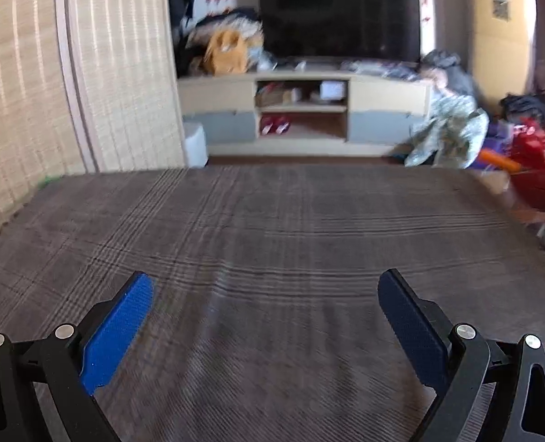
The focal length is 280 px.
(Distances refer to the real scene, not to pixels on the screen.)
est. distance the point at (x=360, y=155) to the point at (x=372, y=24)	2.9 ft.
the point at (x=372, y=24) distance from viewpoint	4.5 ft.
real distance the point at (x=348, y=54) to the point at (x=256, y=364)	5.9 ft.
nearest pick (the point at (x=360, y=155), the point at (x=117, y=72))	The point at (x=117, y=72).
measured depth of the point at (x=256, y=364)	0.7 ft.
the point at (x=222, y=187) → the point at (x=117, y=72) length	1.9 ft.
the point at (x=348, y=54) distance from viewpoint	4.9 ft.
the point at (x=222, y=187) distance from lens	1.5 ft.
